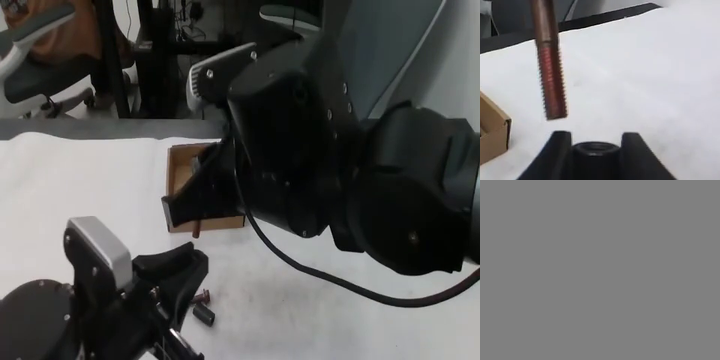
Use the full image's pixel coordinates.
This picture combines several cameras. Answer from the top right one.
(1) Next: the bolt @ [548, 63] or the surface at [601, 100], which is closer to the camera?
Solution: the bolt @ [548, 63]
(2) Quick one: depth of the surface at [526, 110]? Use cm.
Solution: 43.6 centimetres
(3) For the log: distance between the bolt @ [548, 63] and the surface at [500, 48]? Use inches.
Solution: 18.7 inches
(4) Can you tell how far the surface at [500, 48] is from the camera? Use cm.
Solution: 57.4 centimetres
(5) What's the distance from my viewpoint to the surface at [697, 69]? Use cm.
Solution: 59.0 centimetres
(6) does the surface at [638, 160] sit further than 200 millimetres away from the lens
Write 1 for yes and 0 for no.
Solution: 0
